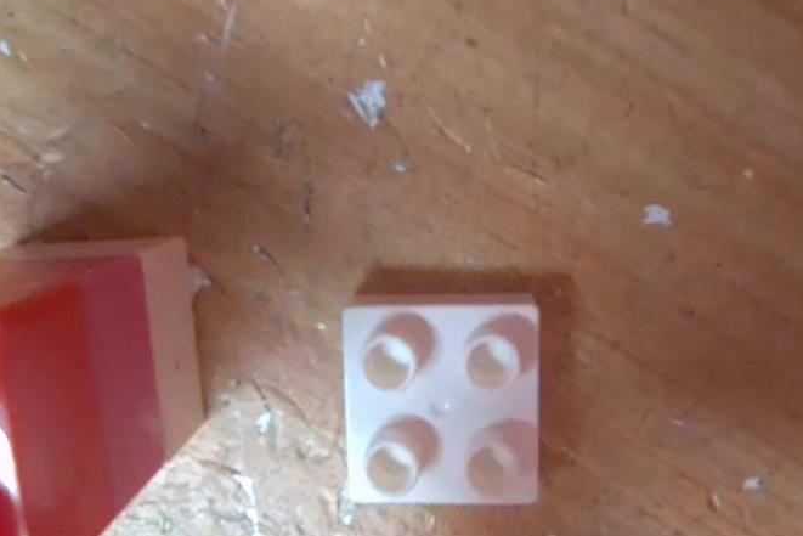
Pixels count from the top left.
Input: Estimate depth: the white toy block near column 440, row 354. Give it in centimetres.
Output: 13.5
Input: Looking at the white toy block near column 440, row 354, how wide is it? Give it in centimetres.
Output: 3.2
